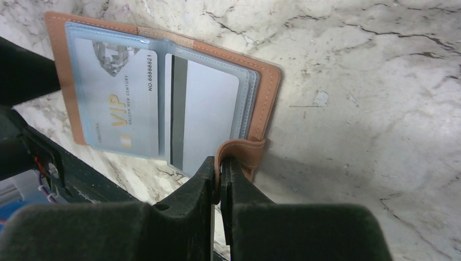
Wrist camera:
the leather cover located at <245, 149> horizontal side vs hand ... right
